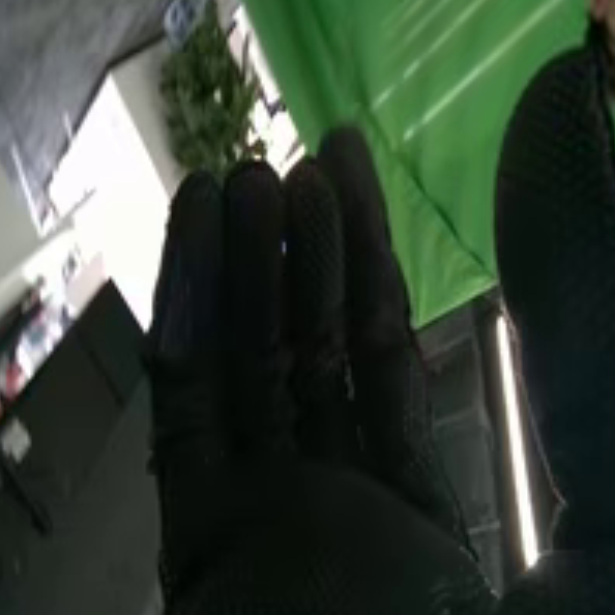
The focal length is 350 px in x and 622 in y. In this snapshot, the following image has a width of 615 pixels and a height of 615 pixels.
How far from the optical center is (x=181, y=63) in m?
2.586

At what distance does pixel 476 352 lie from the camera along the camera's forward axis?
215.4cm

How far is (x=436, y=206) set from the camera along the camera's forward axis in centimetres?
134.5

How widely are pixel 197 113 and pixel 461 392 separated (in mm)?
2129

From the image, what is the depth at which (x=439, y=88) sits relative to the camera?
122.4cm

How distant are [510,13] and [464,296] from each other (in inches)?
22.57

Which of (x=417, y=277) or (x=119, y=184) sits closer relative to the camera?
(x=417, y=277)

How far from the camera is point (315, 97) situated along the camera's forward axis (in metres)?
1.356

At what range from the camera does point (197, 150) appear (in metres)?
2.682

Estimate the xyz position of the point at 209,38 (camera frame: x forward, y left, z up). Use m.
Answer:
(2.640, 0.743, 1.149)

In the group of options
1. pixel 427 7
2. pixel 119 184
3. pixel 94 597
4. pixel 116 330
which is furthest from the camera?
pixel 119 184

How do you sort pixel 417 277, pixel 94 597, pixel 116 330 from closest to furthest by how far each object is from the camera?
pixel 94 597
pixel 116 330
pixel 417 277

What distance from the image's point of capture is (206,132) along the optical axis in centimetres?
264.2

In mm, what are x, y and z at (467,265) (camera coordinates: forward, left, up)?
(1339, -613, 91)

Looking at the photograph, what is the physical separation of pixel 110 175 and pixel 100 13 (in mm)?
742

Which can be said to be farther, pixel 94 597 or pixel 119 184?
pixel 119 184

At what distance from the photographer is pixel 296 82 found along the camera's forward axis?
53.05 inches

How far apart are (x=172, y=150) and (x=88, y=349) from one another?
2130mm

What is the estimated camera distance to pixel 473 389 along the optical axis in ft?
6.875

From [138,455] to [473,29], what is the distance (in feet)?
3.960

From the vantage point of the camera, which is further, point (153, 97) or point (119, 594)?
point (153, 97)

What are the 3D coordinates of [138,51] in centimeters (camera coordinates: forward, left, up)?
(253.0, 123.5, 105.3)

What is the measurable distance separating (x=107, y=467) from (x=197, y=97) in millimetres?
2244
